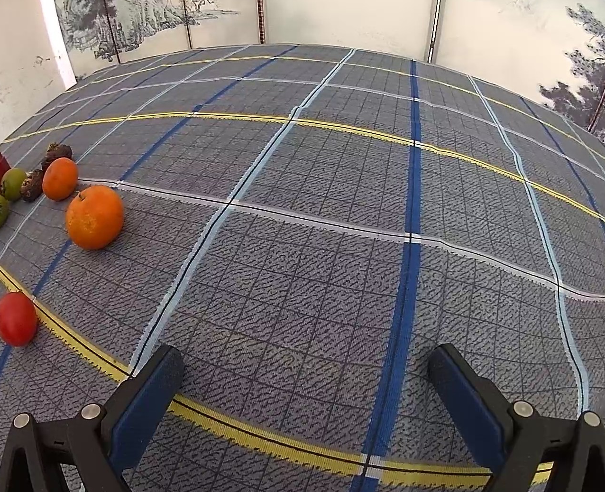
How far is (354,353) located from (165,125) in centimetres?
26.6

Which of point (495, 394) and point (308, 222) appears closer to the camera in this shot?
point (495, 394)

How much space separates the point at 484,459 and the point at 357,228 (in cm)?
12.4

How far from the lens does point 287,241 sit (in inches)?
5.90

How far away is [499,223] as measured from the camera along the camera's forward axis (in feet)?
0.521

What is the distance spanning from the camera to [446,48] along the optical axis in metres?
0.580

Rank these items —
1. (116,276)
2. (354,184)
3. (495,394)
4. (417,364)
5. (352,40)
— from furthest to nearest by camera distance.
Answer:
1. (352,40)
2. (354,184)
3. (116,276)
4. (417,364)
5. (495,394)

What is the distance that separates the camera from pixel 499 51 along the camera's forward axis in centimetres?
49.6

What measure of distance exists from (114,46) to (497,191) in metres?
1.699

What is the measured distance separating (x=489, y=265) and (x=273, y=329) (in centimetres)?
11.9

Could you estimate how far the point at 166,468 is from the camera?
0.261 ft

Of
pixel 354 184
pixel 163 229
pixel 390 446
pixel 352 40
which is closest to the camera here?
pixel 390 446

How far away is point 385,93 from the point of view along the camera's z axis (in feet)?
0.936

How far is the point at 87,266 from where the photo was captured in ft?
0.466

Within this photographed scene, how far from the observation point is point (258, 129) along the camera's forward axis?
22.7cm

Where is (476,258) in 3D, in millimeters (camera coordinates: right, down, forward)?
(96, 6, 141)

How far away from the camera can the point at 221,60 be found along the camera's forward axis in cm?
40.5

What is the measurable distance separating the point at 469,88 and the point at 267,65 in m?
0.299

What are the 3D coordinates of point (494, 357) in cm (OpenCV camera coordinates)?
(8.8, 4.9, 10.5)

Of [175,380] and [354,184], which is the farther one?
[354,184]

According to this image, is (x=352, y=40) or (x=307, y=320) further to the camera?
(x=352, y=40)

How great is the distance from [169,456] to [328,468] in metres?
0.062

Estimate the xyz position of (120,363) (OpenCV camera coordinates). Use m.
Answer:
(-0.083, 0.052, 0.107)
